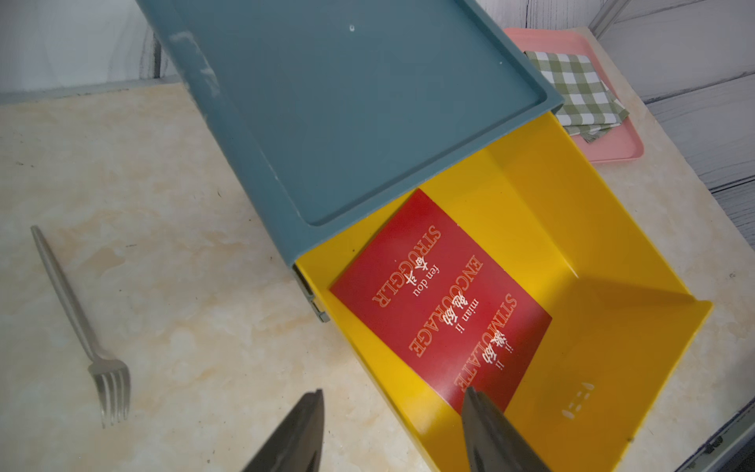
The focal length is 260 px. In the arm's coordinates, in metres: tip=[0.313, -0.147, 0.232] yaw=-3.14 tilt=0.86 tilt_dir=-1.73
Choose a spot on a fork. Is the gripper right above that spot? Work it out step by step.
Fork: at (108, 371)
Spot straight below the gripper: (350, 373)
Gap right in the picture ≈ -0.237 m
Gap up in the picture ≈ 0.003 m
Picture right, in the arm's axes = (cos(yaw), sin(yaw)) = (cos(-3.14), sin(-3.14)) = (-1.000, -0.002)
Picture up, in the arm's axes = (-sin(yaw), cos(yaw)) = (0.002, -1.000)
Move = gap right * picture right + gap up * picture up = -0.237 * (-1.000, -0.002) + 0.003 * (0.002, -1.000) = (0.237, -0.003) m
Goal = tip + move = (0.313, -0.147) + (0.237, -0.003) = (0.550, -0.150) m
Length of the move = sqrt(0.237^2 + (-0.003)^2) = 0.237 m
Lined up (within 0.02 m)? 0.237 >= 0.02, so no
